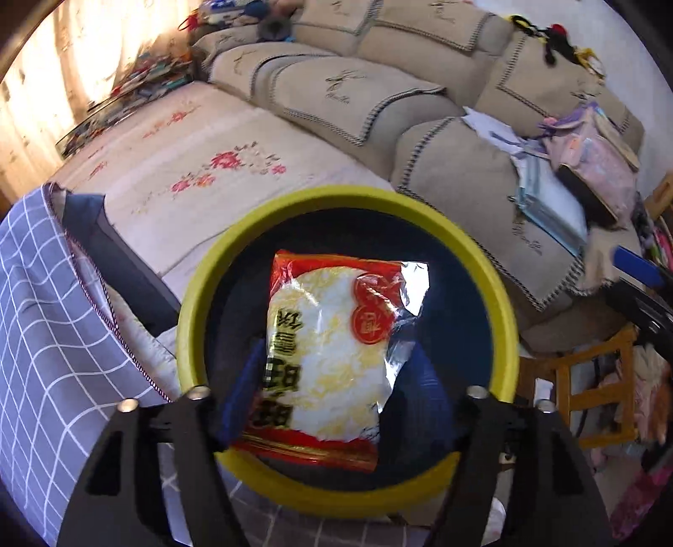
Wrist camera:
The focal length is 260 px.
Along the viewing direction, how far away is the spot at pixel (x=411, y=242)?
22.2 centimeters
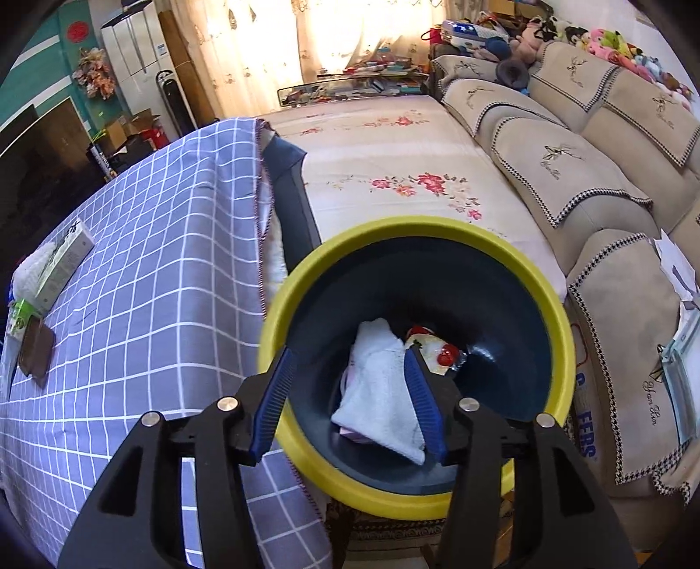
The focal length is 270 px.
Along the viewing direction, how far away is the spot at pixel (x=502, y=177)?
98.8 centimeters
